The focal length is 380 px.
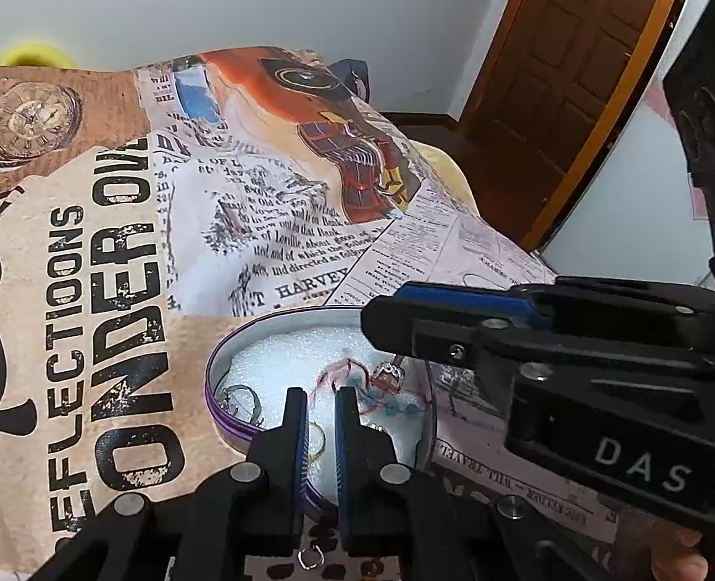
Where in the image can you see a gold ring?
[318, 441]

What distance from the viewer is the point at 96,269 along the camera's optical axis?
0.175 meters

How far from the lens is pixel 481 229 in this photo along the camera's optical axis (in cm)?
33.7

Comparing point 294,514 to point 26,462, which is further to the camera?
point 26,462

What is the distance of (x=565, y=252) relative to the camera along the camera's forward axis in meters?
1.138

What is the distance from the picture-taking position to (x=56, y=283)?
16.1 centimetres

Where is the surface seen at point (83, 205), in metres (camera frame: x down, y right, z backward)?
(-0.056, -0.172, -0.190)

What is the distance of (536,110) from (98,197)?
1914mm

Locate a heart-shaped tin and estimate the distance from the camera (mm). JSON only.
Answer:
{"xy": [225, 352], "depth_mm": 153}

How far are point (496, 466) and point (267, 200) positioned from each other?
0.725ft

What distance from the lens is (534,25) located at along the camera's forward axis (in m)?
1.375

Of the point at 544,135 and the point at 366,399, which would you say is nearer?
the point at 366,399

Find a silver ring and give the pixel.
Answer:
(244, 406)

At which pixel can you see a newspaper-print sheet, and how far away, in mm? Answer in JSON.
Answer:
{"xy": [89, 252], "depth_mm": 179}

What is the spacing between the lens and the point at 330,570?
0.404ft

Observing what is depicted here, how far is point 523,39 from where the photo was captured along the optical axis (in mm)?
1456

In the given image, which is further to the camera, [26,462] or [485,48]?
[485,48]

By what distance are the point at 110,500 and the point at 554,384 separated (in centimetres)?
15.7

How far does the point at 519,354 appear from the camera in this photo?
82 millimetres

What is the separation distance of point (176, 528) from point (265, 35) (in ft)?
4.774

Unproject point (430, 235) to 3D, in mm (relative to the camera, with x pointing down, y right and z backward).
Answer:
(-43, 57, -290)
